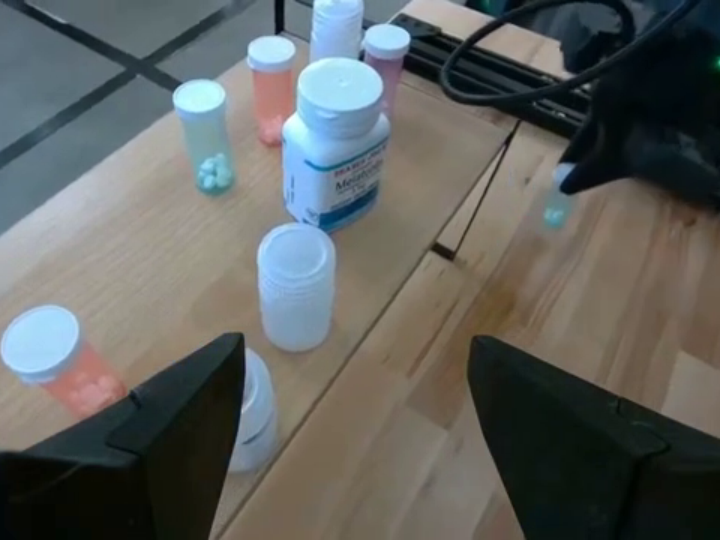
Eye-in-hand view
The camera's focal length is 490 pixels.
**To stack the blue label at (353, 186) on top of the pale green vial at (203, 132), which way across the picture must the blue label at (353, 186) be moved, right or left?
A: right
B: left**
B

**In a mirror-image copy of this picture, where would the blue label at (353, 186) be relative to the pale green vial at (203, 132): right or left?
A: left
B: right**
A

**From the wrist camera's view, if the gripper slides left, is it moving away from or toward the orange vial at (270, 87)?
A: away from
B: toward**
B

